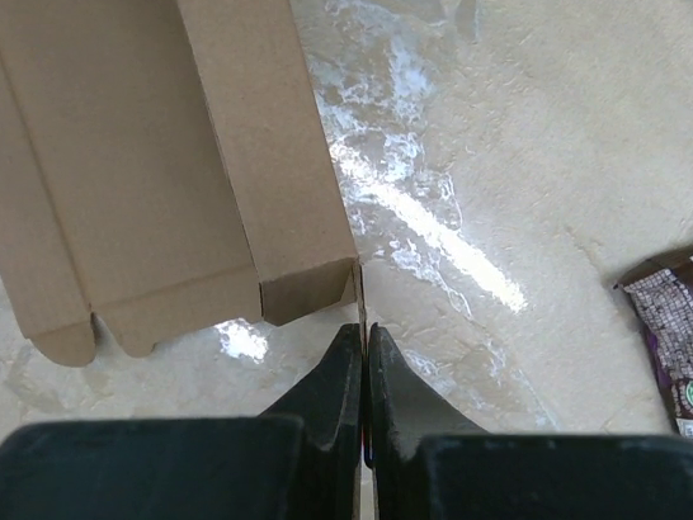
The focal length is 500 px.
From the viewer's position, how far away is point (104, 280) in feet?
0.642

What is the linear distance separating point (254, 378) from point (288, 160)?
0.413 ft

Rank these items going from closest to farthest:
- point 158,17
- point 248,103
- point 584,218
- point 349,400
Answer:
point 349,400 → point 248,103 → point 158,17 → point 584,218

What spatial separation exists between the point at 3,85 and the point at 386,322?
0.172 metres

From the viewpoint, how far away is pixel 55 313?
0.638ft

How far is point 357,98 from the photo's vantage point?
0.204 metres

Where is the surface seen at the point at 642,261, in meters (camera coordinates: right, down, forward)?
(0.134, 0.001, 0.219)

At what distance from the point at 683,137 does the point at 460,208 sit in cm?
10.8

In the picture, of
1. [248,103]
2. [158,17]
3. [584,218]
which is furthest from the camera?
[584,218]

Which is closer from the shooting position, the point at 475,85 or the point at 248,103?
the point at 248,103

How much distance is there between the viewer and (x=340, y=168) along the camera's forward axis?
0.677 ft

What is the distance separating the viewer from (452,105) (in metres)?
0.207

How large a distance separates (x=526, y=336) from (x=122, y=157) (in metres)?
0.182

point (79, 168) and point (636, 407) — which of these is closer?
point (79, 168)

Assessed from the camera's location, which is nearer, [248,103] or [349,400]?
[349,400]

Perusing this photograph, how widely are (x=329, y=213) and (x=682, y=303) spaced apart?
0.171 metres

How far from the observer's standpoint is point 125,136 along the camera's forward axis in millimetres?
194

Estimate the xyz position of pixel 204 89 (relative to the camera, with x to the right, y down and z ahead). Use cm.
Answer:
(-3.0, -3.6, 10.8)

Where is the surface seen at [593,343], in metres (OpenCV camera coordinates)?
(0.113, 0.038, 0.221)

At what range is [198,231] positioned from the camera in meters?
0.197

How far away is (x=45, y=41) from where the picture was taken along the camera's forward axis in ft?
0.629

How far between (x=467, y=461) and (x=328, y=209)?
0.280 ft

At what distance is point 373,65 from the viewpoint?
0.204 metres
